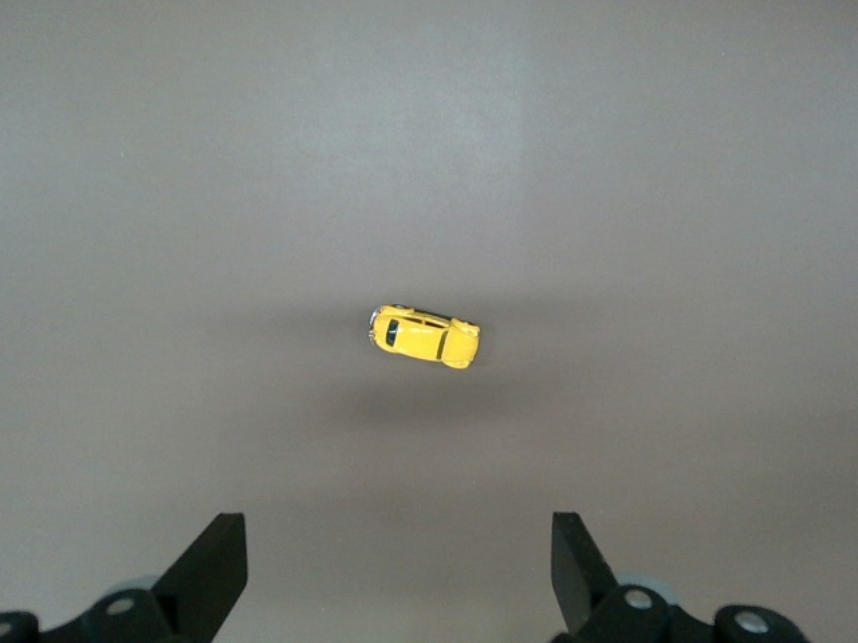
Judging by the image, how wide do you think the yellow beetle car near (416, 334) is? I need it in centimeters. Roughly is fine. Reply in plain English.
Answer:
For the yellow beetle car near (416, 334), the width is 5 cm.
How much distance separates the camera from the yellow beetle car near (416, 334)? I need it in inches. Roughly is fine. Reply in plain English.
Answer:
From the lens, the yellow beetle car near (416, 334) is about 20 in away.
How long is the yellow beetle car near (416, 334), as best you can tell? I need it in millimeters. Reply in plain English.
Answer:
The true length of the yellow beetle car near (416, 334), not its pixel size, is 108 mm.
